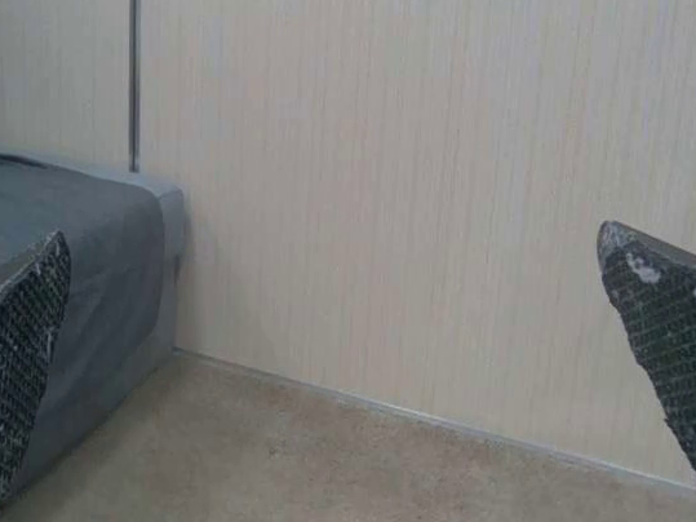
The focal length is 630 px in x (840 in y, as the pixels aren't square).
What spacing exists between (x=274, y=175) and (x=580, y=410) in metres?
0.666

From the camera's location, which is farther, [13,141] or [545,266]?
[13,141]

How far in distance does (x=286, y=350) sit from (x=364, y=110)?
426mm

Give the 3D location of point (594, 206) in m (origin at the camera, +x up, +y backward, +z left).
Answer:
(0.070, -1.117, -0.415)

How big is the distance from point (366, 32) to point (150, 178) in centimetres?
52.4

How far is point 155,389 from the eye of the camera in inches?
49.36

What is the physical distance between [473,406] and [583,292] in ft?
0.869

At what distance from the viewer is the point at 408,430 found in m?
1.265

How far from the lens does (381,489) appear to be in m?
1.091

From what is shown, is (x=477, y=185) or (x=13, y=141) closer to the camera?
(x=477, y=185)

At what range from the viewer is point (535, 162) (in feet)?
3.703

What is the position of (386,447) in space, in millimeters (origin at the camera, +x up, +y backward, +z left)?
(-262, -1201, -69)

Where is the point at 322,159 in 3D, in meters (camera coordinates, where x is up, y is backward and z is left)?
(0.148, -1.232, 0.053)

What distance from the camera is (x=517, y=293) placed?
1193 millimetres

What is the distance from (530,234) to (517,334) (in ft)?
0.480

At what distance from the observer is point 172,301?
1.353m

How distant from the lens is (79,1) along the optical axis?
129.5cm

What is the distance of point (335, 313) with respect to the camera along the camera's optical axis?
4.266 feet

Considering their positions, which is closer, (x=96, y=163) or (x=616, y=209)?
(x=616, y=209)

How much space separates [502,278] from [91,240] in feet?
2.411

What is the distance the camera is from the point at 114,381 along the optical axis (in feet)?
3.735
